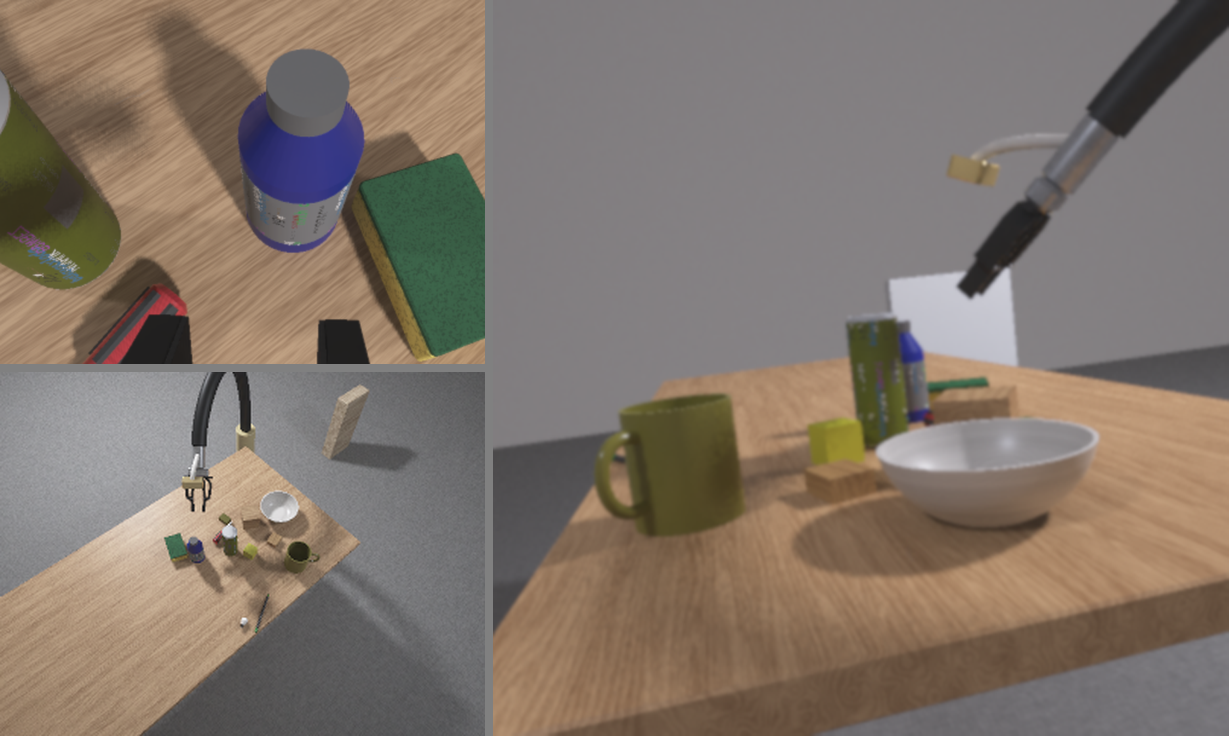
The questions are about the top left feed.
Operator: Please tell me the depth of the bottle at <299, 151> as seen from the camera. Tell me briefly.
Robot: 184 mm from the camera.
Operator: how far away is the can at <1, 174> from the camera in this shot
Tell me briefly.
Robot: 165 mm.
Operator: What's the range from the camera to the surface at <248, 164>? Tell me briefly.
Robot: The surface at <248, 164> sits about 200 mm away.
